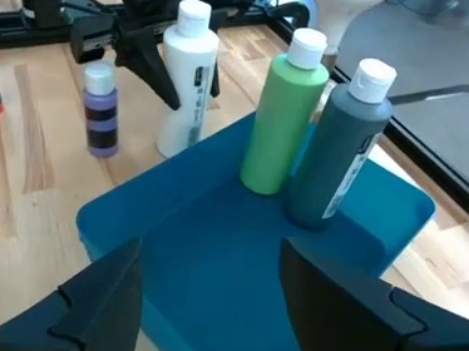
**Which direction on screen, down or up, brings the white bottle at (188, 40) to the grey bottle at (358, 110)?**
down

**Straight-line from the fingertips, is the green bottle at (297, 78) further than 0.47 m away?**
Nope.

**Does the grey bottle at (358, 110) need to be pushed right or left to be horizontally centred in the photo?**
left

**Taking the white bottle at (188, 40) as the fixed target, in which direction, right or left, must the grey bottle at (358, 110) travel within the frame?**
left

